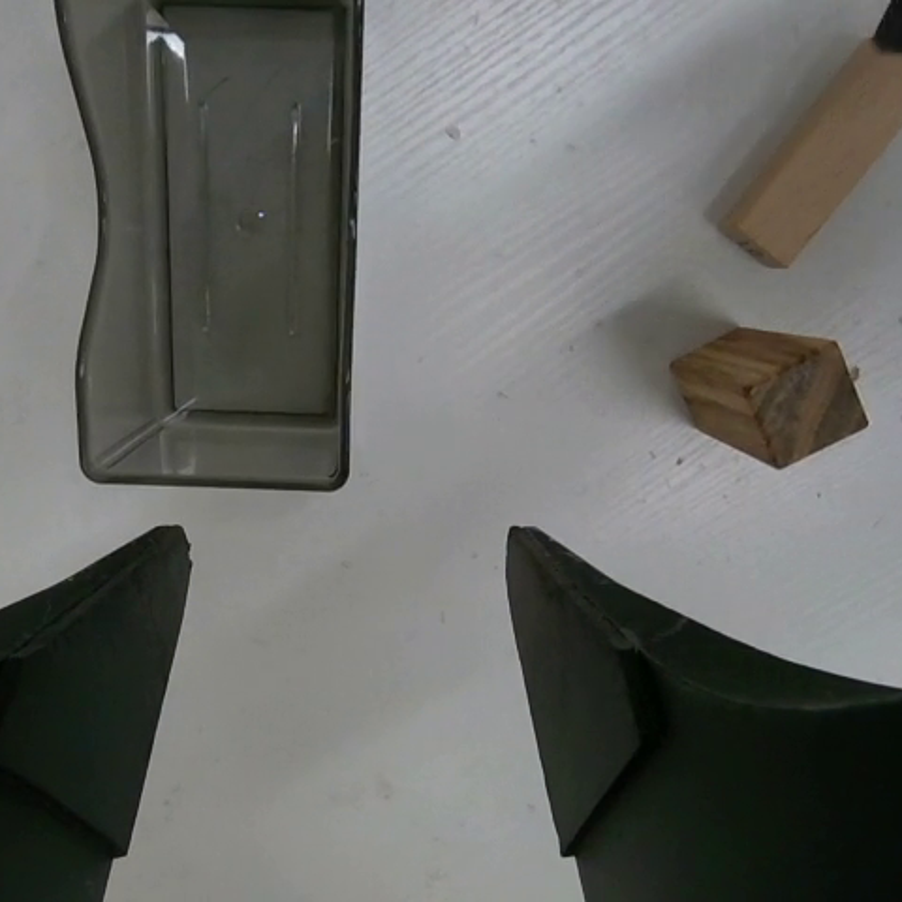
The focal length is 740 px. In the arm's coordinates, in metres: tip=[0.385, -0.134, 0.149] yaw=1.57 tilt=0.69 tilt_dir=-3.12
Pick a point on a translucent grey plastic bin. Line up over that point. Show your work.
Translucent grey plastic bin: at (220, 108)
Where the gripper would land: (363, 436)
Gap right in the picture ~ -0.048 m
Gap up in the picture ~ 0.115 m
Picture right, in the arm's axes = (cos(yaw), sin(yaw)) = (cos(1.57), sin(1.57)) = (0.001, 1.000)
Picture up, in the arm's axes = (-sin(yaw), cos(yaw)) = (-1.000, 0.001)
Move = gap right * picture right + gap up * picture up = -0.048 * (0.001, 1.000) + 0.115 * (-1.000, 0.001) = (-0.115, -0.048) m
Goal = tip + move = (0.385, -0.134) + (-0.115, -0.048) = (0.270, -0.182) m
Length of the move = sqrt((-0.115)**2 + (-0.048)**2) = 0.125 m
Lined up before the move (within 0.02 m)? 0.125 >= 0.02, so no
